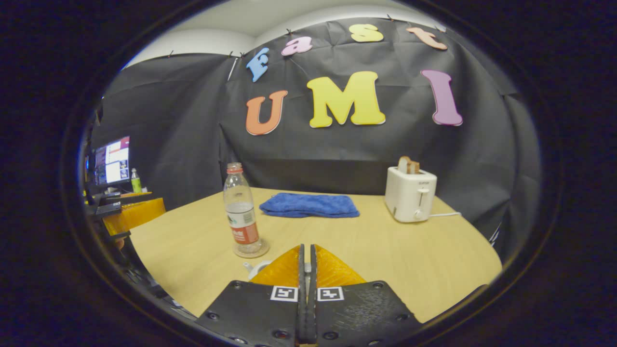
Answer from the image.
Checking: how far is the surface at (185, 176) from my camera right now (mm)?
827 millimeters.
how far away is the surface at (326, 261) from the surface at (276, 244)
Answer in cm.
28.5 centimeters.
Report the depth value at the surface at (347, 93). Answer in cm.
62.3 centimeters.
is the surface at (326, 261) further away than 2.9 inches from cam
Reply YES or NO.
YES.
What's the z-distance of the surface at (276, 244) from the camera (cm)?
34.9 centimeters.
